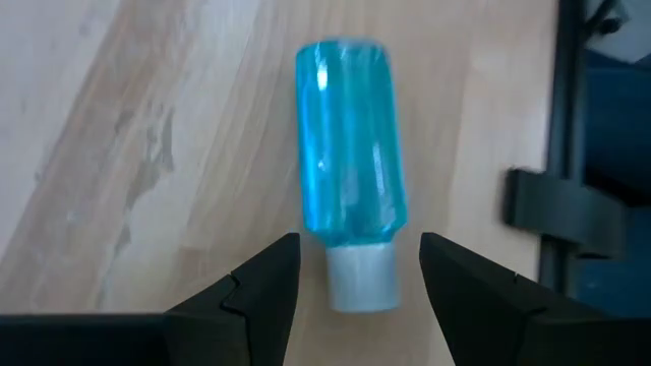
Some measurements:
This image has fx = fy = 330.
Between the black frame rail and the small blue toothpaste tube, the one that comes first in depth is the small blue toothpaste tube.
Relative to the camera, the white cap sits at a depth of 10.3 cm.
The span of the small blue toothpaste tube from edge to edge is 3.5 cm.
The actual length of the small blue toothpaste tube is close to 9.1 cm.
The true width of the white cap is 2.2 cm.
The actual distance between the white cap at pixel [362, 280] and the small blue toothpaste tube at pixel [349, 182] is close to 3.1 cm.
